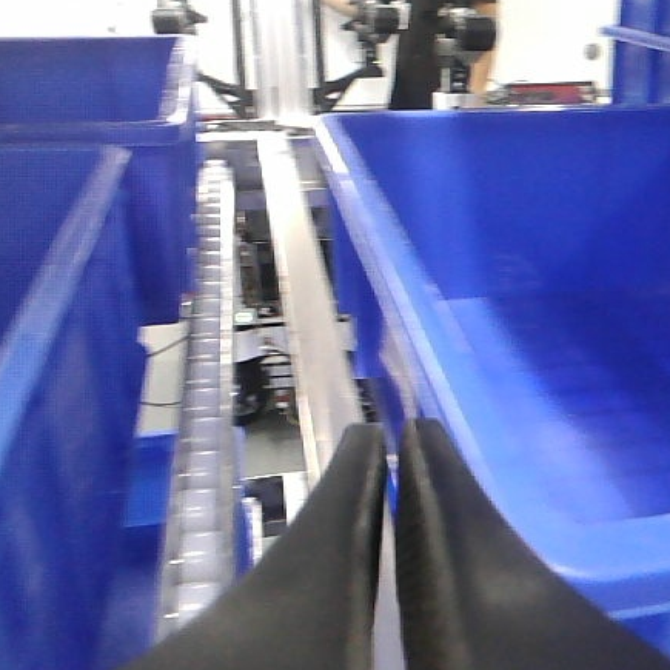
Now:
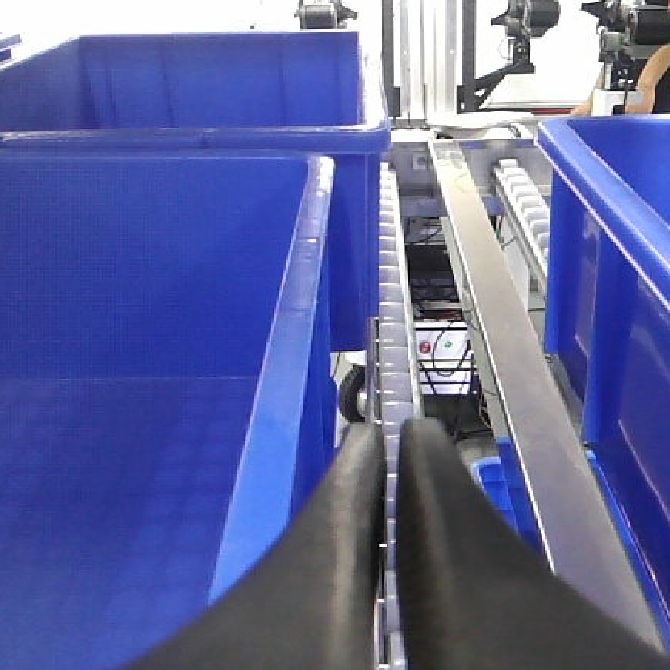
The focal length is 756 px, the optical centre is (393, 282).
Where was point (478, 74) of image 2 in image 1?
[329, 78]
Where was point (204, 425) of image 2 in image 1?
hidden
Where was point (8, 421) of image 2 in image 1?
out of view
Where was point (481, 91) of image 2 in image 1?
[334, 94]
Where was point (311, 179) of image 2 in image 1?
[99, 166]
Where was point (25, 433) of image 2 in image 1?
out of view
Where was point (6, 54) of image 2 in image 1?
out of view
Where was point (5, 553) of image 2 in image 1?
out of view
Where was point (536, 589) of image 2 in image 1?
on the gripper
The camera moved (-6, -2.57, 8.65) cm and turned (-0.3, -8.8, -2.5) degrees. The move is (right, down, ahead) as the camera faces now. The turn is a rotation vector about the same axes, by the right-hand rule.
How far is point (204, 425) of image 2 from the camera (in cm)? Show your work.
In image 1: hidden, so can't triangulate
Estimated depth ≈ 46.9 cm
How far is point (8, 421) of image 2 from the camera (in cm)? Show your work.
In image 1: out of view, so can't triangulate
Estimated depth ≈ 47.5 cm
